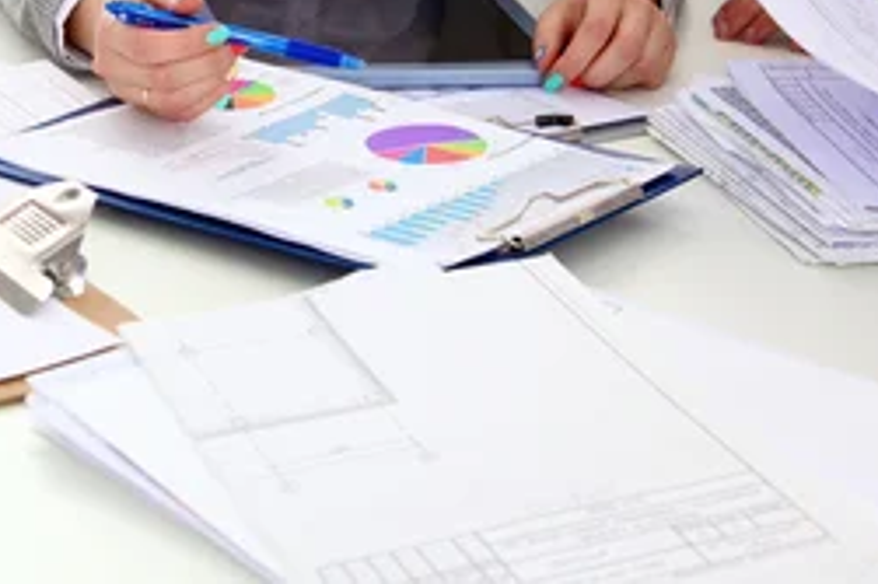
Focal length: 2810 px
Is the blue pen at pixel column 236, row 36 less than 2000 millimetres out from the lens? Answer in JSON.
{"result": true}
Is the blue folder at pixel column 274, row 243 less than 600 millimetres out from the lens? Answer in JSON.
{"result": false}
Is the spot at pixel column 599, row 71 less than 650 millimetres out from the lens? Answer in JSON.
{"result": false}
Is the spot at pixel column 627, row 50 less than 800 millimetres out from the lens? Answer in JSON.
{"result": false}
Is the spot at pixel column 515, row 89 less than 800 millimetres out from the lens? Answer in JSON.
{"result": false}
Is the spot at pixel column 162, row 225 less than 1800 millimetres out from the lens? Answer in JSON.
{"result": true}
